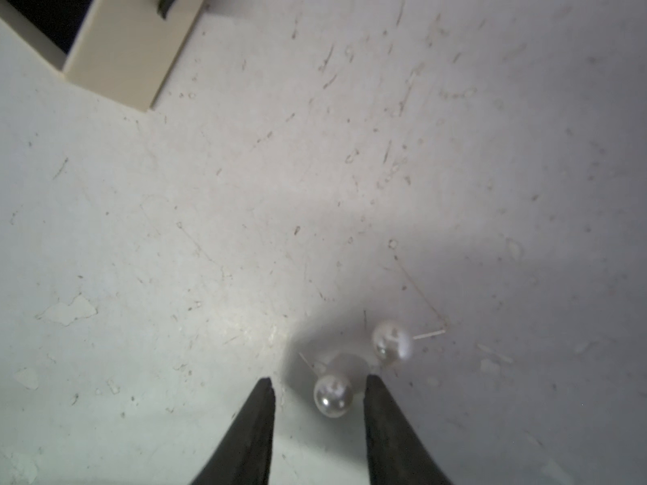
> Need depth of pixel (x=607, y=378) from the camera. Measure in inches.
about 3.4 inches
> Depth of the earrings at pixel (x=333, y=395) from the viewer in inches?
about 3.9 inches
> Measure pixel (x=503, y=458) to the earrings at pixel (x=333, y=395), straight line. Measure in inches.
about 2.3 inches
